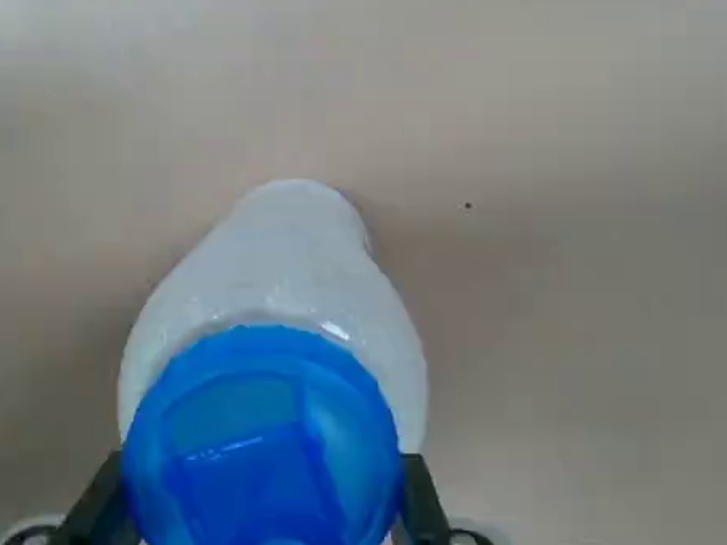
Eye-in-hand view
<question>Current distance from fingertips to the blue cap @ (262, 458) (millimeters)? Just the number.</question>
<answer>33</answer>
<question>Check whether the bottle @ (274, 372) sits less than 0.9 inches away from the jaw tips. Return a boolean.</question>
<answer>false</answer>
